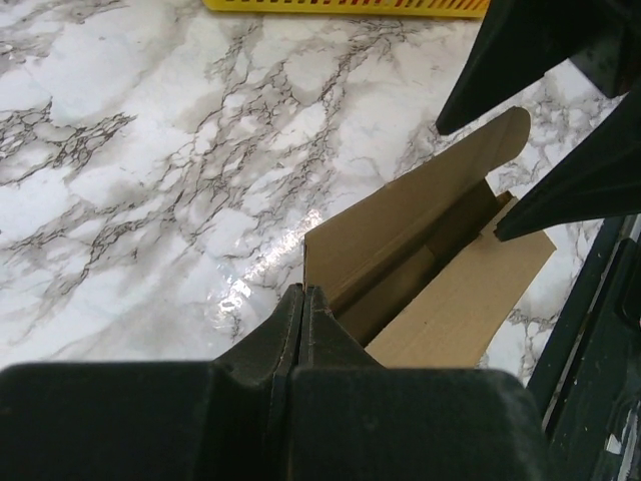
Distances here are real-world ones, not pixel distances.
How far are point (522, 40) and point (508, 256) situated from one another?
0.12 m

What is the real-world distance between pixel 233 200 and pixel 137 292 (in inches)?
3.78

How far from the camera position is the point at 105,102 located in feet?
0.98

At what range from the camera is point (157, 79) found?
0.32m

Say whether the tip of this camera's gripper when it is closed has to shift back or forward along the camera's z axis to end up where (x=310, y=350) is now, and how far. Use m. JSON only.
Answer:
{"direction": "back", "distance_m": 0.064}

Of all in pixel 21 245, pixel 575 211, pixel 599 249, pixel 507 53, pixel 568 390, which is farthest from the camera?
pixel 599 249

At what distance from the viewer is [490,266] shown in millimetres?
221

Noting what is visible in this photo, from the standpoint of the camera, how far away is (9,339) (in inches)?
8.83

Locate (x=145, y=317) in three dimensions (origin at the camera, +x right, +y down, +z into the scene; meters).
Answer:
(-0.115, 0.046, 0.252)

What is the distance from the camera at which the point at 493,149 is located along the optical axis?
249 millimetres

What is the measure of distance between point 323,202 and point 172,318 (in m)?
0.15

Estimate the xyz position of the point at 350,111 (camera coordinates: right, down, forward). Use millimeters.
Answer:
(26, -129, 377)

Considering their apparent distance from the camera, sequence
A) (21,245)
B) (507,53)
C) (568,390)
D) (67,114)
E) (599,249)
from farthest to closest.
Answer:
(599,249) → (568,390) → (67,114) → (21,245) → (507,53)

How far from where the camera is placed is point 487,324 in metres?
0.20

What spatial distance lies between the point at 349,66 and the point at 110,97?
0.743ft

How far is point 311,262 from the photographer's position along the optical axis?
15.3cm

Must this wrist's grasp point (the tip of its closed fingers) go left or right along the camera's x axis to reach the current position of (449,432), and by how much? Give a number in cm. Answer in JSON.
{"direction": "right", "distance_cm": 1.6}

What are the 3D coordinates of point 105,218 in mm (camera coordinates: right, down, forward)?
(-149, -18, 267)

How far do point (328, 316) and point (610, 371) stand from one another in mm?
372

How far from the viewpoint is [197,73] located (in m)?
0.34

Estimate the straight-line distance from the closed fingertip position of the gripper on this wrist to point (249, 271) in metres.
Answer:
0.14

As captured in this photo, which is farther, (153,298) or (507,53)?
(153,298)

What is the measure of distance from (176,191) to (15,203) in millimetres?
100

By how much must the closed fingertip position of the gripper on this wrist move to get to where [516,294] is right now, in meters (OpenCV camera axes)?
(0.115, 0.009, 0.071)

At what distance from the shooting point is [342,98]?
0.38m

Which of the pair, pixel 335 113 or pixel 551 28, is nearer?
pixel 551 28
